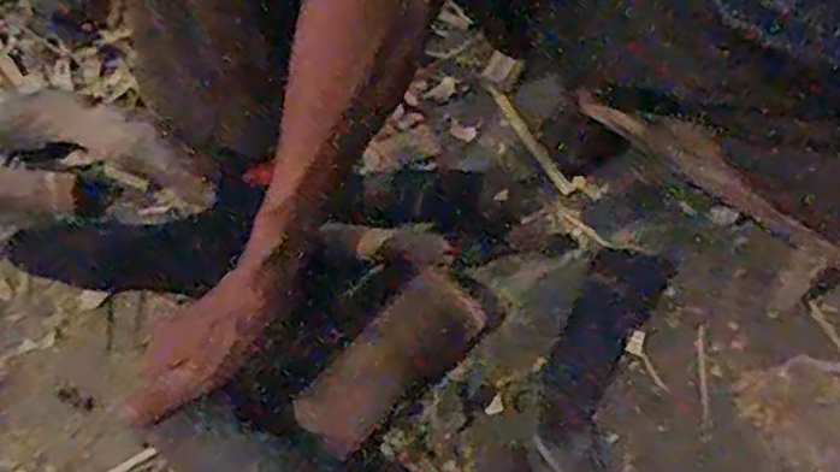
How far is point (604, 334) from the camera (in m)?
0.604
